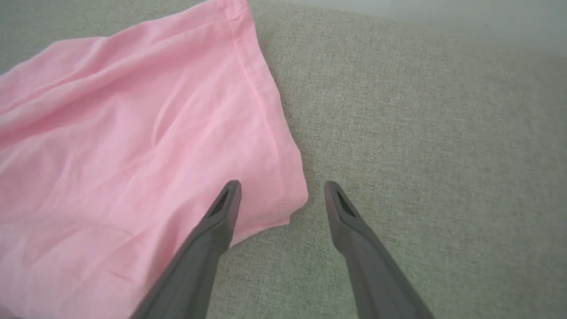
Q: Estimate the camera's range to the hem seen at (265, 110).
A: Maybe 14.3 cm.
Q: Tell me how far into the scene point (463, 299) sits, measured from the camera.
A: 12.4 cm or so.
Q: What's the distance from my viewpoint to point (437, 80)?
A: 17.5 cm, roughly.
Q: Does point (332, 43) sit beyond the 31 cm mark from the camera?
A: no
